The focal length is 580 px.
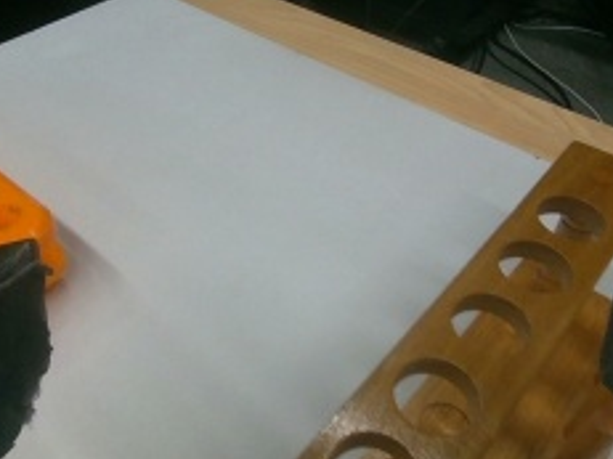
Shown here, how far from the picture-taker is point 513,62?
170.6 cm

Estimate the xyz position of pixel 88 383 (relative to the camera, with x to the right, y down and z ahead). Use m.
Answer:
(-0.096, 0.068, 0.249)

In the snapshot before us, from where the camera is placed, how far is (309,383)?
253mm

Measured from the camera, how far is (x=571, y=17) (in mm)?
1883

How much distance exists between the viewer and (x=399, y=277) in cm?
29.7

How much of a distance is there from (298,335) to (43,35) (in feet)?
1.222

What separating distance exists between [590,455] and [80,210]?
0.274 meters

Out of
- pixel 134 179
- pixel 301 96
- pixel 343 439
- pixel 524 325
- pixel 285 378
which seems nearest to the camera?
pixel 343 439

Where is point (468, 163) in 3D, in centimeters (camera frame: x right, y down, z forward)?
(10.0, -4.1, 36.6)

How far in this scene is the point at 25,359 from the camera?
0.251ft

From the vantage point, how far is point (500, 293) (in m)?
0.182

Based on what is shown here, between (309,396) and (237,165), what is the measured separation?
0.534 feet

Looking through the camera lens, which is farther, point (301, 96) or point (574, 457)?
point (301, 96)

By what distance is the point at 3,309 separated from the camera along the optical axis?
0.233ft

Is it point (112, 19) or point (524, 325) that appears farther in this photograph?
point (112, 19)

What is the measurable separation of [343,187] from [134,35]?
0.255 meters

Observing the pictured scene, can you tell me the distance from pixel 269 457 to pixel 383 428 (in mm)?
96

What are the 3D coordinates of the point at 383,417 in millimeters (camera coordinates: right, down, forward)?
(20, 49, 151)

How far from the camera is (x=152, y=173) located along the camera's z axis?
351 millimetres

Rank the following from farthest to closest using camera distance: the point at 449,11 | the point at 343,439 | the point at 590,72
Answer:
the point at 590,72
the point at 449,11
the point at 343,439

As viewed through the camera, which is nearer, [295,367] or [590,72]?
[295,367]

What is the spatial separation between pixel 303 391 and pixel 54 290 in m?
0.137

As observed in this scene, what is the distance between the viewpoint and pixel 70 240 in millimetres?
311
